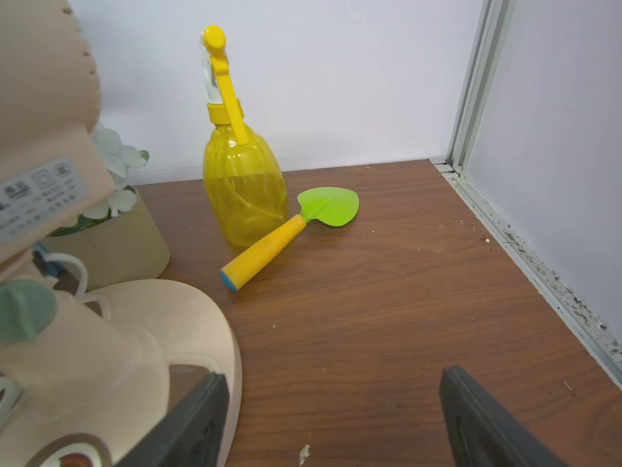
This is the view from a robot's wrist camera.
Please find the distance between the yellow spray bottle at (242, 182) and the gripper's fingertips. [cm] Round it. Number only. 21
